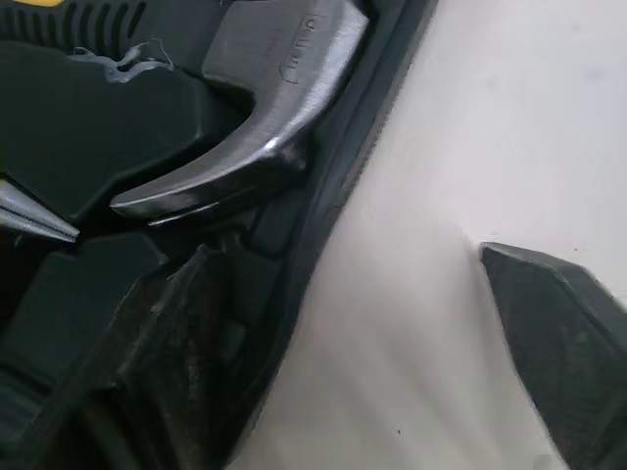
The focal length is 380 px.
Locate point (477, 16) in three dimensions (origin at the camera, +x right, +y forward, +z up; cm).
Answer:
(5.6, 12.8, 7.3)

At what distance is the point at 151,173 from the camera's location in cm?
9.5

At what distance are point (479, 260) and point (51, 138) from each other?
12.4cm

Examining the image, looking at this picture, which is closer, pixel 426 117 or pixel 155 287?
pixel 155 287

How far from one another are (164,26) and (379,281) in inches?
3.74

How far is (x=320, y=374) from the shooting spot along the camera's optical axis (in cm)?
10.6

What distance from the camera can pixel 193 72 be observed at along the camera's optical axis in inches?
4.03

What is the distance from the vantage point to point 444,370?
104 mm

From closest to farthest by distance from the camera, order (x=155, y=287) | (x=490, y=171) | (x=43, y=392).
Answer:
(x=155, y=287), (x=43, y=392), (x=490, y=171)

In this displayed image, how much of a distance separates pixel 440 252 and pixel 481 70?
2.42 inches

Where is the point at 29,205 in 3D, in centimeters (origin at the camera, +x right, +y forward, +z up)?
(-7.5, 10.3, 0.8)

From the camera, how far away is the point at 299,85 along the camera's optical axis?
9.2 cm

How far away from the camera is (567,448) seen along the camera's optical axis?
68mm

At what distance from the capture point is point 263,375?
0.298 feet

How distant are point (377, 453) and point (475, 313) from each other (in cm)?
4.6

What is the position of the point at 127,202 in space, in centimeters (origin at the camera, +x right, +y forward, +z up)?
(-4.4, 9.2, 0.8)

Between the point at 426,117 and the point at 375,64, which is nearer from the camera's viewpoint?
the point at 375,64

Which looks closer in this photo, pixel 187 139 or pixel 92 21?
pixel 187 139

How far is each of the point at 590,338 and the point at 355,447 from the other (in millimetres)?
66

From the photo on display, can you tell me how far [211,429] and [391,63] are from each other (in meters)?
0.097

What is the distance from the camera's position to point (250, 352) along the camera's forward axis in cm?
9.1

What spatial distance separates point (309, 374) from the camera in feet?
0.349

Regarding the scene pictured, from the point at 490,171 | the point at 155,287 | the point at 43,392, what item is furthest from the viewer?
the point at 490,171
